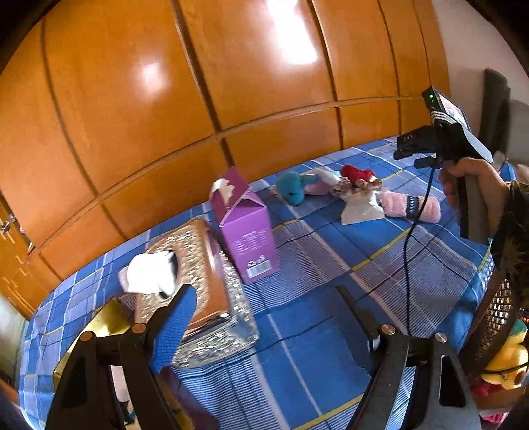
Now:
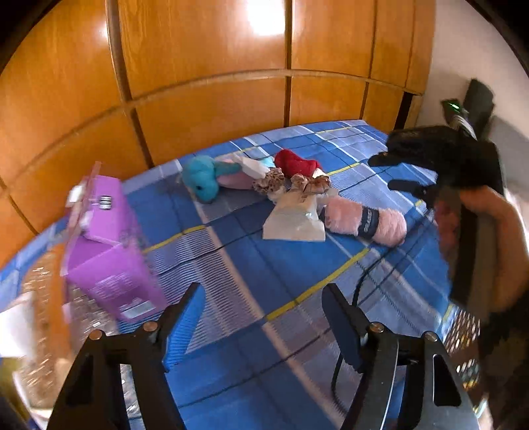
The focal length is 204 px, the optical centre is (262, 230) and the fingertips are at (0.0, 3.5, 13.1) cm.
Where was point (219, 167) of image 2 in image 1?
[304, 178]
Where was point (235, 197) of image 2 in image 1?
[316, 201]
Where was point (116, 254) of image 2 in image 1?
[261, 214]
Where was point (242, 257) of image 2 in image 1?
[329, 236]
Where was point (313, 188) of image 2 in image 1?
[372, 186]
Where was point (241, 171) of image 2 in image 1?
[320, 180]
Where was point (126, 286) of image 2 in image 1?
[260, 242]
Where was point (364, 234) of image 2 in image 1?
[410, 215]
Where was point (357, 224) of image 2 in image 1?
[404, 207]
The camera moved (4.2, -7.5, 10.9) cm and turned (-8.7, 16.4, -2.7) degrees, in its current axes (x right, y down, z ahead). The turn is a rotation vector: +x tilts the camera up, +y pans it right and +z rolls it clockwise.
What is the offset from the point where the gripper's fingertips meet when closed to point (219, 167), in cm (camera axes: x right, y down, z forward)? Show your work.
In image 1: (304, 178)
Lens distortion: too large to triangulate
Depth ≈ 28.8 cm
Right of the camera ≈ -6.4 cm
Down from the camera ≈ -9.4 cm
Offset = (right, down, depth) - fingertips = (-6.4, -9.4, 28.8) - (0.0, 3.5, 13.1) = (-6.4, -12.9, 15.7) cm
Between the fingers? no
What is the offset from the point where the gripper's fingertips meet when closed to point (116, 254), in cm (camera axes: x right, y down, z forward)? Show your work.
In image 1: (261, 214)
Lens distortion: too large to triangulate
Depth ≈ 12.2 cm
Right of the camera ≈ -10.9 cm
Down from the camera ≈ 1.8 cm
Offset = (right, down, depth) - fingertips = (-10.9, 1.8, 12.2) - (0.0, 3.5, 13.1) = (-10.9, -1.7, -0.9) cm
Between the fingers? no
